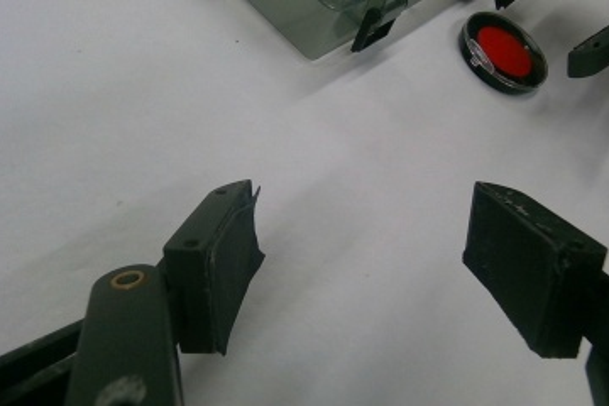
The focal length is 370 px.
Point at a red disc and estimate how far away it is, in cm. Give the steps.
Pixel: (508, 54)
Endpoints: (482, 28), (528, 73)
Size in pixels = sqrt((528 - 482)**2 + (73 - 28)**2) = 64 px
Physical size ~ 4.0 cm
Distance = focal length * physical size / size in pixels = 370 * 4.0 / 64 = 23.1 cm
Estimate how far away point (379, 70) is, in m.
0.194
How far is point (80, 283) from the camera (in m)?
0.112
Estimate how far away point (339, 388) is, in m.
0.124
